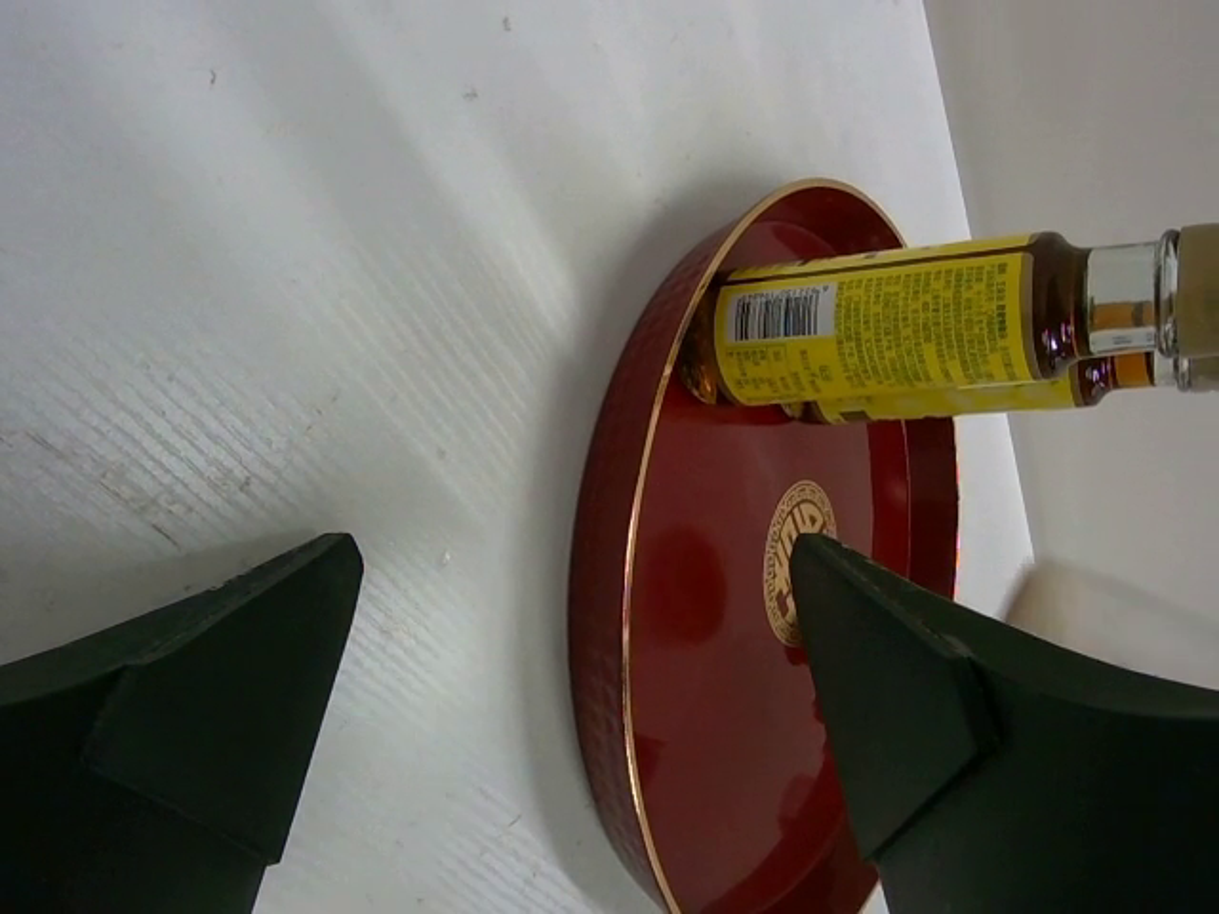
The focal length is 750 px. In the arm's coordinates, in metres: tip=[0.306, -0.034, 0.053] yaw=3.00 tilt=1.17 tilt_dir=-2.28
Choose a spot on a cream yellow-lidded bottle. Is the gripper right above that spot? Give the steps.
Cream yellow-lidded bottle: at (1004, 309)
Spot straight below the gripper: (440, 540)
Error right in the image ≈ 0.083 m
Error up in the image ≈ 0.053 m
Image right, in the arm's axes = (cos(yaw), sin(yaw)) = (cos(3.00), sin(3.00)) = (-0.990, 0.141)
Image up, in the arm's axes = (-sin(yaw), cos(yaw)) = (-0.141, -0.990)
Move = error right * image right + error up * image up = 0.083 * (-0.990, 0.141) + 0.053 * (-0.141, -0.990) = (-0.090, -0.041) m
Goal = tip + move = (0.306, -0.034) + (-0.090, -0.041) = (0.216, -0.075) m
Length of the move = sqrt((-0.090)^2 + (-0.041)^2) = 0.099 m
Lined up (within 0.02 m)? 0.099 >= 0.02, so no
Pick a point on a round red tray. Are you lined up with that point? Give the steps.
Round red tray: at (717, 791)
Spot straight below the gripper: (440, 540)
Error right in the image ≈ 0.121 m
Error up in the image ≈ -0.100 m
Image right, in the arm's axes = (cos(yaw), sin(yaw)) = (cos(3.00), sin(3.00)) = (-0.990, 0.141)
Image up, in the arm's axes = (-sin(yaw), cos(yaw)) = (-0.141, -0.990)
Move = error right * image right + error up * image up = 0.121 * (-0.990, 0.141) + (-0.100) * (-0.141, -0.990) = (-0.106, 0.116) m
Goal = tip + move = (0.306, -0.034) + (-0.106, 0.116) = (0.200, 0.082) m
Length of the move = sqrt((-0.106)^2 + 0.116^2) = 0.157 m
Lined up (within 0.02 m)? 0.157 >= 0.02, so no
